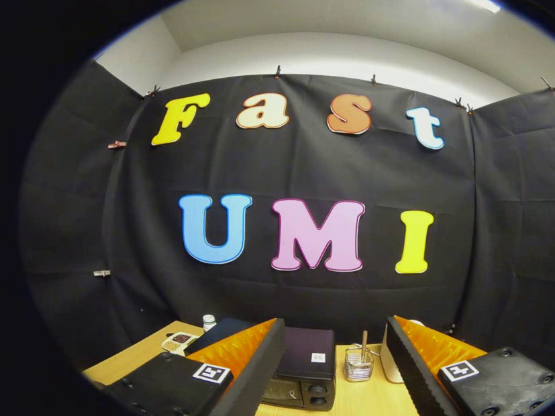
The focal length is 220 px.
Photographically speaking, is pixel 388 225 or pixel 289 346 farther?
pixel 388 225

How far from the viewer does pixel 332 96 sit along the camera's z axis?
0.935 meters

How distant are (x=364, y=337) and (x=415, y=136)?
1.006 m

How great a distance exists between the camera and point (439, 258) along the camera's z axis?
2.421ft

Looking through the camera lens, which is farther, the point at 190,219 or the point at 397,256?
the point at 190,219

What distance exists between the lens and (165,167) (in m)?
0.987

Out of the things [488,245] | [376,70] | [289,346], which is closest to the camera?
[289,346]

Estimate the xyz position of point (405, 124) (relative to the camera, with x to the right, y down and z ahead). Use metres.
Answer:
(0.582, -0.492, 0.867)

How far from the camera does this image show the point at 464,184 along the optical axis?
2.545ft

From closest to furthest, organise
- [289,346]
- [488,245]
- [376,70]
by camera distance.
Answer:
1. [289,346]
2. [488,245]
3. [376,70]

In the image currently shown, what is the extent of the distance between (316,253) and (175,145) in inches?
35.73

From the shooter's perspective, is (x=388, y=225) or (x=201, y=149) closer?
(x=388, y=225)

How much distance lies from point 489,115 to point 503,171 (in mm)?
412

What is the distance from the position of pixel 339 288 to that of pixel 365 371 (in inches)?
15.97

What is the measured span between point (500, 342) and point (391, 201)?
939mm

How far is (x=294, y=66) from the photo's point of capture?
3.418 ft

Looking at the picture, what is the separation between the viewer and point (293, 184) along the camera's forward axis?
0.883 meters

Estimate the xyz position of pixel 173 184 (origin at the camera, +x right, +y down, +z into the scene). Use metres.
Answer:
(-0.505, -0.133, 0.964)

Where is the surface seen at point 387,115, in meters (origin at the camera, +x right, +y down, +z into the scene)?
(0.491, -0.535, 0.886)

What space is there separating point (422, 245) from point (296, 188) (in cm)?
60.0

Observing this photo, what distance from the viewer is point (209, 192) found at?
93.0 cm

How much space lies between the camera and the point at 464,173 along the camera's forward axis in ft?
2.583

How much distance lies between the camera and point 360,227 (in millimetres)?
815
